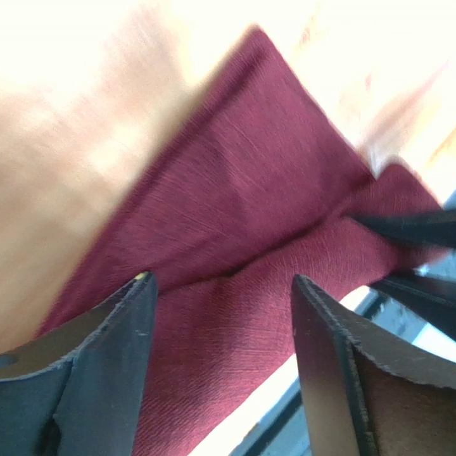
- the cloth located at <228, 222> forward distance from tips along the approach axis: 1.3 inches
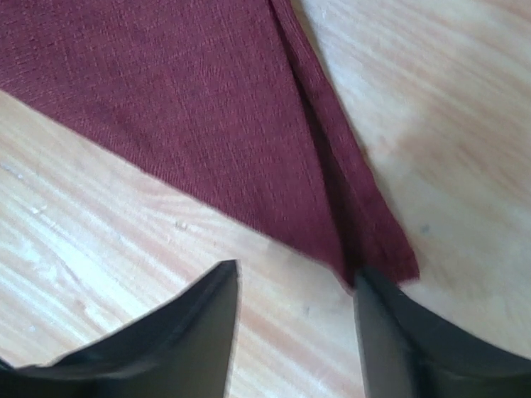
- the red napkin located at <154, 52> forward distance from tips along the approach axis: 2.3 inches
